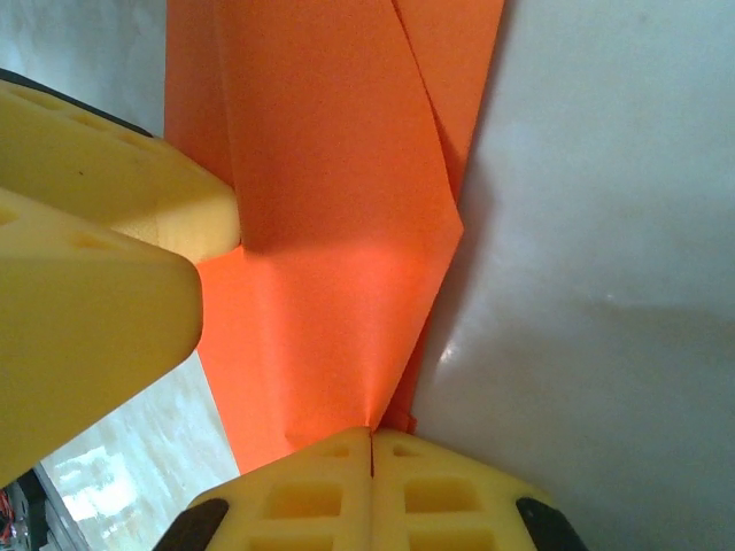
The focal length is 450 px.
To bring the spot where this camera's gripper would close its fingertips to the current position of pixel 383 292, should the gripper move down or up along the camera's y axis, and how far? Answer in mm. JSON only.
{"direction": "up", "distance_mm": 33}

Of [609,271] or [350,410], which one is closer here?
[609,271]

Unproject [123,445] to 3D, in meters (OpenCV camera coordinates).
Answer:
(-0.104, 0.070, 0.191)

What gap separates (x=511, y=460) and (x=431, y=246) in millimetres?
38

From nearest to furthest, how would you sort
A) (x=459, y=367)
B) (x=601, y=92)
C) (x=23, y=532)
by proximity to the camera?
1. (x=601, y=92)
2. (x=459, y=367)
3. (x=23, y=532)

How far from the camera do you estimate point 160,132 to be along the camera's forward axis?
5.09 inches

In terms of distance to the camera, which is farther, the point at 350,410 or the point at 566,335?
the point at 350,410

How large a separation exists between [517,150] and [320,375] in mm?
58

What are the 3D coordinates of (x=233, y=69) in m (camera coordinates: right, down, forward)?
(-0.027, -0.043, 0.091)

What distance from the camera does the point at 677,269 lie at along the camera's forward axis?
0.183ft

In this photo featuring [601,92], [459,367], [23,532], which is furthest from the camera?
[23,532]

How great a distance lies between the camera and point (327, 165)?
3.26 inches

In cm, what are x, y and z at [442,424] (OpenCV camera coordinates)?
(1.4, 2.6, 8.3)

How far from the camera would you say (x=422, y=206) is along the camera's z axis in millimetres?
74

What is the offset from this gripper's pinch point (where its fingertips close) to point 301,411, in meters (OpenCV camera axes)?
(-0.015, -0.006, 0.006)

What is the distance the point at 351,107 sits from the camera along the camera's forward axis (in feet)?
0.25

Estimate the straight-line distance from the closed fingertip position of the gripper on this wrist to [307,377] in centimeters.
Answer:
2.0

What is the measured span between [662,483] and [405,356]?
4.1cm

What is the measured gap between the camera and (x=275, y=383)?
0.10m

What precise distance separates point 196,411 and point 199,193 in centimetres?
7.6

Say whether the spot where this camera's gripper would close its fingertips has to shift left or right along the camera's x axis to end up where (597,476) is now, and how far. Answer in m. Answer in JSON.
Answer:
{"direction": "right", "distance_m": 0.033}

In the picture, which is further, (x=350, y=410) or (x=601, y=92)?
(x=350, y=410)

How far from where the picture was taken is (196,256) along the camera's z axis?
0.11m

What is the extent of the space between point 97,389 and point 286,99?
59mm

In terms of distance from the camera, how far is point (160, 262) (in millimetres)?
63

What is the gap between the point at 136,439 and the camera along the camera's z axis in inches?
7.11
